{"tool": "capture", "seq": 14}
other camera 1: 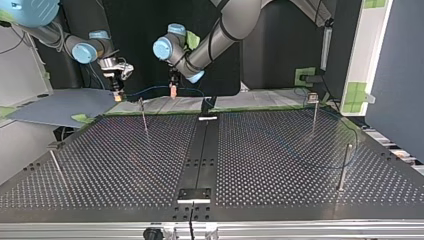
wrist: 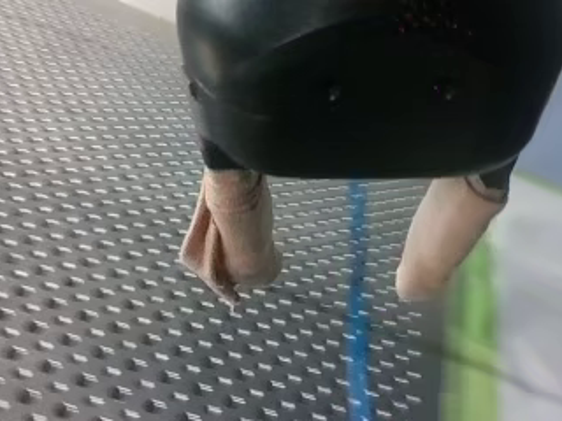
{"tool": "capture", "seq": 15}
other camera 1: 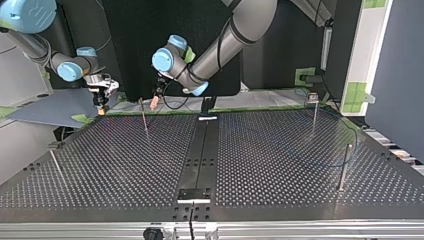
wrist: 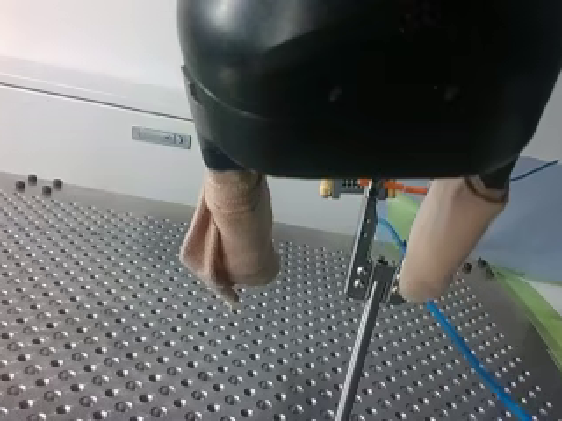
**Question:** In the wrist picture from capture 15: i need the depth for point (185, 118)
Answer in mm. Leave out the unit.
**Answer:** 1073

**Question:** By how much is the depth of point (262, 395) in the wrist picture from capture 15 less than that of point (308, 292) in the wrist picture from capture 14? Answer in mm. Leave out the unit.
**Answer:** 57

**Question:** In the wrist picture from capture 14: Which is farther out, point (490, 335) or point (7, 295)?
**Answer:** point (490, 335)

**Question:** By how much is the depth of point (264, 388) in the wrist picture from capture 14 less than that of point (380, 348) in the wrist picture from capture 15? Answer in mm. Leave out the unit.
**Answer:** 97

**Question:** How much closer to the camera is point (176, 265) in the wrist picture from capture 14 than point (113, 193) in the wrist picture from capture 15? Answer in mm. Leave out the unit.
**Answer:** 266

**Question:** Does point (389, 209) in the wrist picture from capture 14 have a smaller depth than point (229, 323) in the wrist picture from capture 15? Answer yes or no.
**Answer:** No.

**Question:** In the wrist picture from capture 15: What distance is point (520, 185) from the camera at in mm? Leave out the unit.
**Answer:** 1054

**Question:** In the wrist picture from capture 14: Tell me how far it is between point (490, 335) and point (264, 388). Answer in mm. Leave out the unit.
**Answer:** 210

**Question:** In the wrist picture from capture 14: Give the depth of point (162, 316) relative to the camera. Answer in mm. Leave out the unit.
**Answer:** 348

